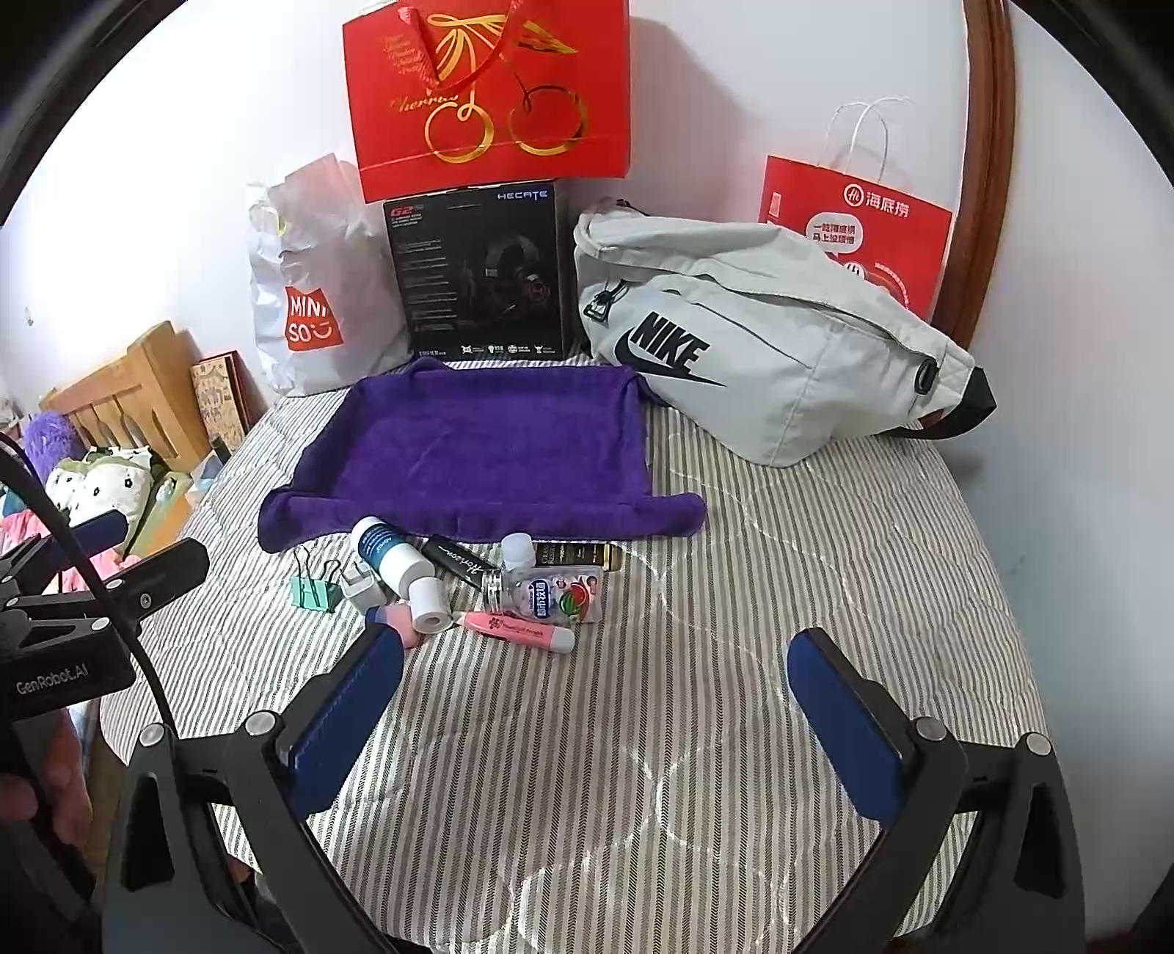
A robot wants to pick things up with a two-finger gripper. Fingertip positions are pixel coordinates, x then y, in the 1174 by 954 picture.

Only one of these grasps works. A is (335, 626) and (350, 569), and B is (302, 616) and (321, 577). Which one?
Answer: B

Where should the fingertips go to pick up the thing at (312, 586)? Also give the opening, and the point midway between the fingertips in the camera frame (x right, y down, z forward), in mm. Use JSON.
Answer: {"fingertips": [[304, 625], [320, 568]], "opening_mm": 57, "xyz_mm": [-234, 80, 312]}

